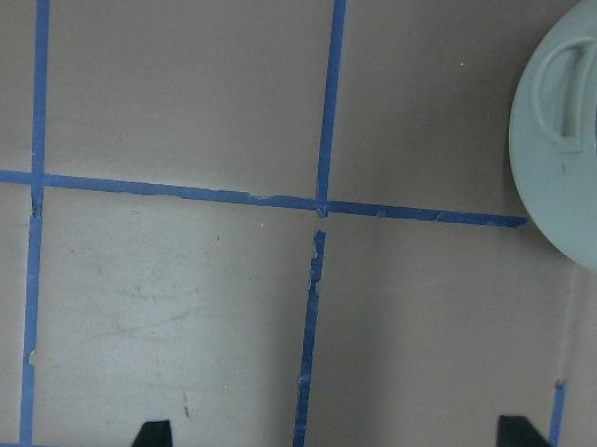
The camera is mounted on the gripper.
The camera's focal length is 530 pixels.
Operator: Need depth of point (566, 304) from the camera. In mm, please. Answer in JSON.
Robot: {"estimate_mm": 485}
Operator: What's the range from the camera to point (557, 309)? In mm, please. Answer in JSON.
Robot: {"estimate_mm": 485}
Operator: What's the depth to point (508, 138)? In mm, please. Answer in JSON.
Robot: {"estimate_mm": 468}
Operator: the depth at point (154, 392)? In mm, please. Answer in JSON.
Robot: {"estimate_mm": 460}
Operator: How far is point (515, 6) from me, looking through this camera? In mm, please. Answer in JSON.
Robot: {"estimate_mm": 459}
